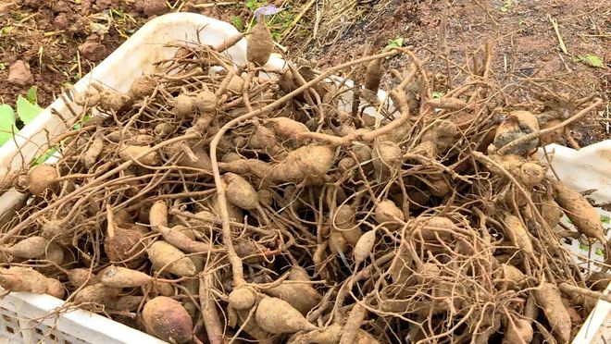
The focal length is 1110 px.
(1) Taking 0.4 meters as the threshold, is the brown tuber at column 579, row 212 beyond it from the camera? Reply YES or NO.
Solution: YES
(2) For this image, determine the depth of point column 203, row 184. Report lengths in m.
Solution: 1.017
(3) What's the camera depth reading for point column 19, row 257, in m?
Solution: 0.984
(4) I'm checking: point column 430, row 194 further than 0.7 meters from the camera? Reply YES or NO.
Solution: YES
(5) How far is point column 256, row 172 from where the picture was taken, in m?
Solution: 0.998
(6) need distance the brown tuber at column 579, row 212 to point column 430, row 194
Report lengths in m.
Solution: 0.135
